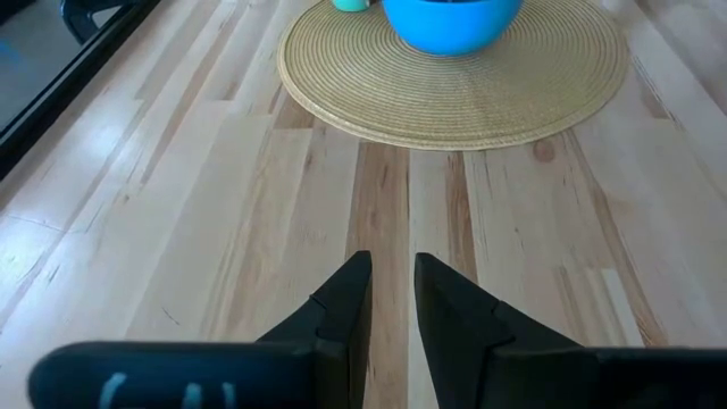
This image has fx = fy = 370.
To grasp the bowl at (448, 28), the jaws have to slide right.
In the tool frame, the up-or-down offset from the tool line to the bowl at (448, 28) is 97 mm up.
The forward distance from the fingertips along the gripper's pointing direction to the bowl at (448, 28) is 285 mm.
